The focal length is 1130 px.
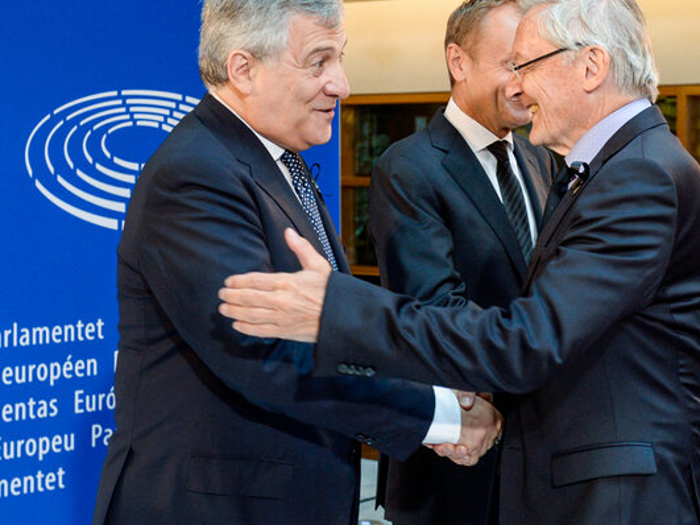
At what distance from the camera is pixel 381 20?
1005cm

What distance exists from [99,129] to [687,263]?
94.9 inches

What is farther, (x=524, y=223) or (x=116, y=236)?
(x=116, y=236)

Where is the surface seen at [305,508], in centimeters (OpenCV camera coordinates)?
(-8, 44, 203)

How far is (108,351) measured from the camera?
378 centimetres

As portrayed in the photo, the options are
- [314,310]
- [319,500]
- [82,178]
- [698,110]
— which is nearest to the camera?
[314,310]

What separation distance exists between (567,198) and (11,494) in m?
2.39

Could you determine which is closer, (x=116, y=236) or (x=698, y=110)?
(x=116, y=236)

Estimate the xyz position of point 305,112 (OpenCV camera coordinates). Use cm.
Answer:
(-8, -28, 214)

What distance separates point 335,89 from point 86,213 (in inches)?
70.7

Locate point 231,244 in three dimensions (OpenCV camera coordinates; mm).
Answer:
(-193, -29, 1845)

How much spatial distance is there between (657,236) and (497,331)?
0.30 metres

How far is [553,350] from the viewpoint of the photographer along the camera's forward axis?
173 cm

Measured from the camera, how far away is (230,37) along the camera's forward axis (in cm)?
209

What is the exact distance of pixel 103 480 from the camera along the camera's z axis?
2.05m

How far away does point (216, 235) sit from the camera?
184 cm

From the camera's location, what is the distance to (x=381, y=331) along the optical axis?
171cm

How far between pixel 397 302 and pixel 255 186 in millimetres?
386

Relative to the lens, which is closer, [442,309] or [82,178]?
[442,309]

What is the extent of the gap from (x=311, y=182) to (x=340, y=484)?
60 centimetres

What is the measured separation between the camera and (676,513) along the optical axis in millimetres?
1849

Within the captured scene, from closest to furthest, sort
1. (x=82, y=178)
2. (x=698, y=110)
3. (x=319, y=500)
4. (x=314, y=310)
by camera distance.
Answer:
1. (x=314, y=310)
2. (x=319, y=500)
3. (x=82, y=178)
4. (x=698, y=110)

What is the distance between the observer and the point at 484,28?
9.16 ft
